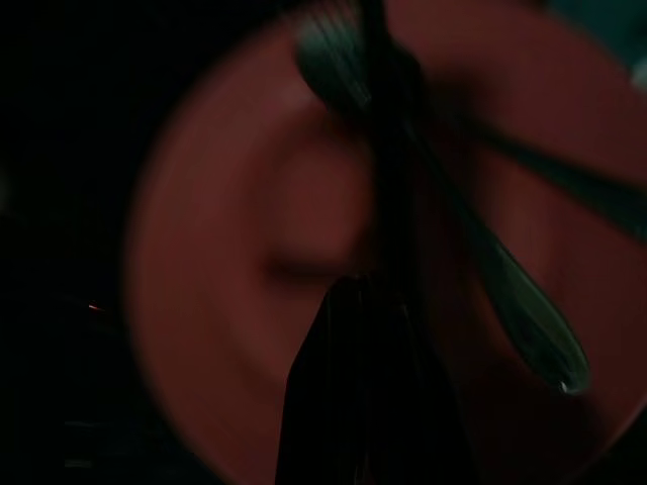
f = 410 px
Need to know the nearer one: point (213, 169) or point (465, 266).

Point (465, 266) is closer.

the depth at point (247, 283), in meters?

I'd say 0.186 m.

I'd like the distance from the camera to point (249, 379). Give it in meters.

It's roughly 0.169 m from the lens.

Compute the depth of point (285, 188) in camera coordinates. Give it in meters.

Around 0.193 m.

